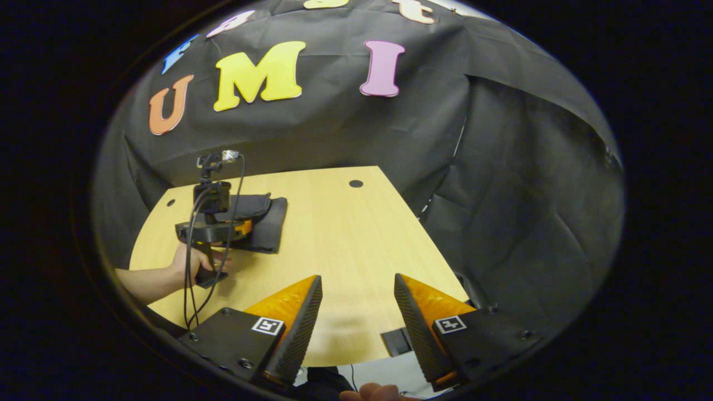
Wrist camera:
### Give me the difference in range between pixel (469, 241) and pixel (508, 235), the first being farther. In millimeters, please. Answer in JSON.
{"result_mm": 236}

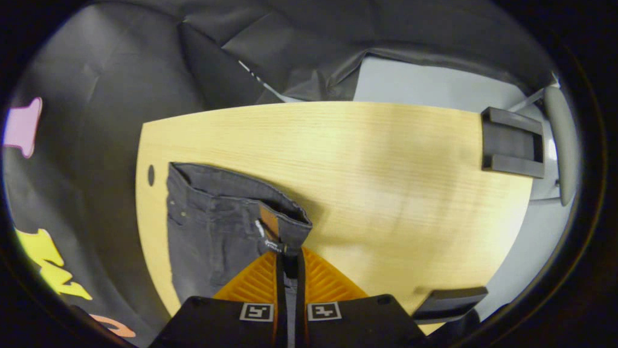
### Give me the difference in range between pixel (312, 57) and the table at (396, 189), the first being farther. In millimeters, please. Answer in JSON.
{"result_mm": 608}

